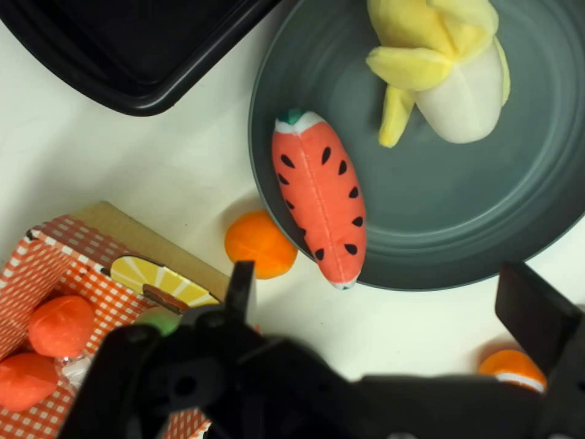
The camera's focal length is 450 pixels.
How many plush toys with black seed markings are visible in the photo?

One.

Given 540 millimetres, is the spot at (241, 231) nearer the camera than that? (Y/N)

Y

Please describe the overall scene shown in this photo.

Several soft toy foods and containers are arranged on a white surface, seen from above. They include a round, dark dish, a black tray and a box with a checkered pattern. Parts of a black gripper appear along the lower edge of the view.

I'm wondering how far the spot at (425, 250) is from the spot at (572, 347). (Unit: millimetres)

~266 millimetres

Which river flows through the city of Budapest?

The Danube.

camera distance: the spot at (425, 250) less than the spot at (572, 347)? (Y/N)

N

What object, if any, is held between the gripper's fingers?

Nothing appears to be held.

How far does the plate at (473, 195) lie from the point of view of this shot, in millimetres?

~343 millimetres

